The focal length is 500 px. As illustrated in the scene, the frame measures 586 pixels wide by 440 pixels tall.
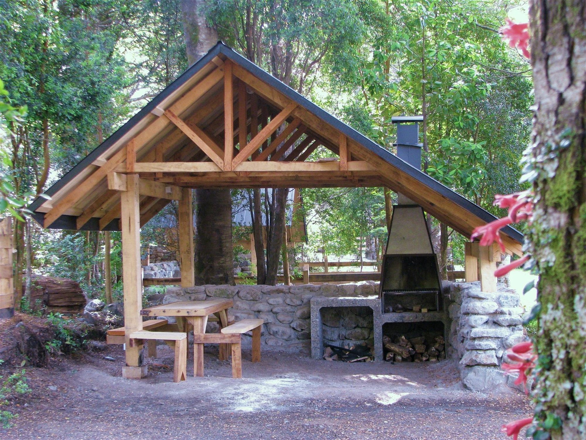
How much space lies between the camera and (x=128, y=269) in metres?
6.50

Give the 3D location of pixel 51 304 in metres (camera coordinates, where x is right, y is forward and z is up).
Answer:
(-4.47, 9.27, -1.56)

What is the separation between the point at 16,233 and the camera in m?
8.14

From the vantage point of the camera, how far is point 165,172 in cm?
673

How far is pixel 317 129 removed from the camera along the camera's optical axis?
631 cm

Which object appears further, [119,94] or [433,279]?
[119,94]

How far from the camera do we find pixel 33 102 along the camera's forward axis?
7.40m

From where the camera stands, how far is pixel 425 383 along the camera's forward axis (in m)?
6.32

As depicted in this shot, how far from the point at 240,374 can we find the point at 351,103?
8.85 meters

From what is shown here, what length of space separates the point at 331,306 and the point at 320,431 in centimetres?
372

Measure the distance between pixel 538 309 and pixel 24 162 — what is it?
8.43 meters

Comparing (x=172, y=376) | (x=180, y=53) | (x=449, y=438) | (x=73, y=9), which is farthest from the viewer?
(x=180, y=53)

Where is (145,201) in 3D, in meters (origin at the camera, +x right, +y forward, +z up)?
(-2.43, 8.23, 0.30)

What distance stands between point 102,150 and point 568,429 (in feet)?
18.9

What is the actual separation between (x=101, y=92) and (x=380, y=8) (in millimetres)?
6033

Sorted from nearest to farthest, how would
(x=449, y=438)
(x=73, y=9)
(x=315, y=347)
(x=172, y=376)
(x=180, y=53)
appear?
(x=449, y=438)
(x=172, y=376)
(x=315, y=347)
(x=73, y=9)
(x=180, y=53)

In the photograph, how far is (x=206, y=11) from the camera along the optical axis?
32.6 ft

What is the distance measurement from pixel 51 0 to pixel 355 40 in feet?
18.0

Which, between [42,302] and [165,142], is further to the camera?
[42,302]

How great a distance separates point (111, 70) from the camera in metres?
9.14

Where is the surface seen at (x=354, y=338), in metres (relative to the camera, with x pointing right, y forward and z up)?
(1.04, 8.44, -2.00)

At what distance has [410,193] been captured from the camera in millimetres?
6867

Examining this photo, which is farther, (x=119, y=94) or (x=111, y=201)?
(x=119, y=94)
